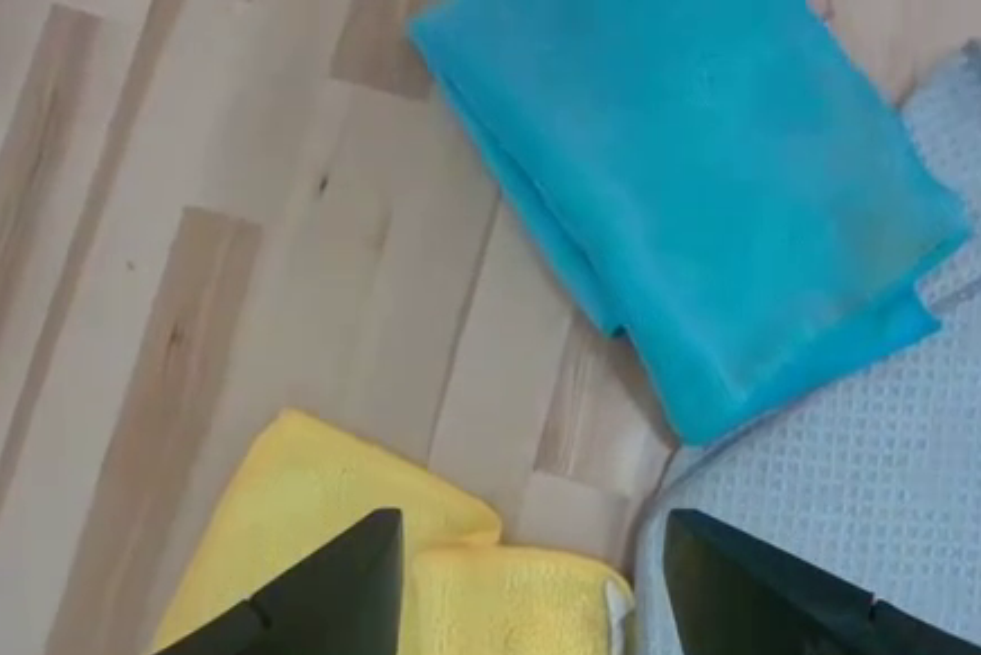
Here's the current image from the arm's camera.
(1) Give the two-axis move, ignoring depth, that centers the gripper on the sky blue towel at (741, 214).
A) left 11 centimeters, up 2 centimeters
B) left 11 centimeters, down 2 centimeters
C) right 11 centimeters, up 2 centimeters
D) right 11 centimeters, down 2 centimeters
Solution: C) right 11 centimeters, up 2 centimeters
(2) The gripper needs to line up with the pale grey waffle-textured microfiber towel at (966, 480); what side-to-side move does that take?
A) right 20 centimeters
B) left 20 centimeters
Solution: A) right 20 centimeters
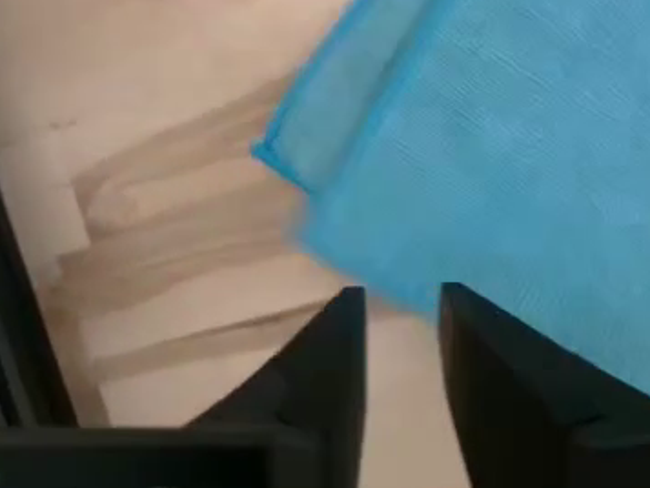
(3) Give the two-axis move, ignoring depth, that centers the gripper on the sky blue towel at (649, 71).
A) left 9 centimeters, up 3 centimeters
B) right 9 centimeters, down 3 centimeters
C) left 9 centimeters, down 3 centimeters
D) right 9 centimeters, up 3 centimeters
Solution: D) right 9 centimeters, up 3 centimeters
